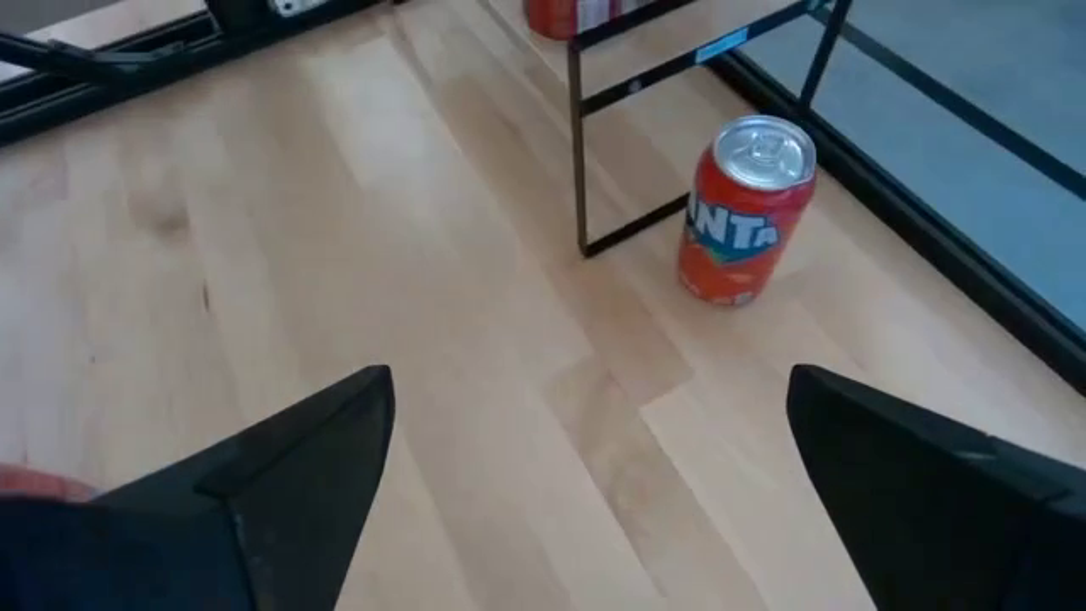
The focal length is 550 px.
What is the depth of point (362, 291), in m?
0.422
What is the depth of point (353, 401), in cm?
8.7
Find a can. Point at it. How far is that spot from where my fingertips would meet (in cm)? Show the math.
Where the fingertips would meet: pixel (595, 399), depth ≈ 10.9 cm
Can: pixel (752, 192), depth ≈ 29.3 cm
Forward = object depth − fingertip depth = 29.3 − 10.9 = 18.4 cm
Right of the fingertips ≈ 10.2 cm
Down from the fingertips ≈ -7.9 cm
Total distance = √(forward² + right² + down²) = √(18.4² + 10.2² + (-7.9)²) = 22.5 cm
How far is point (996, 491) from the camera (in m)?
0.064
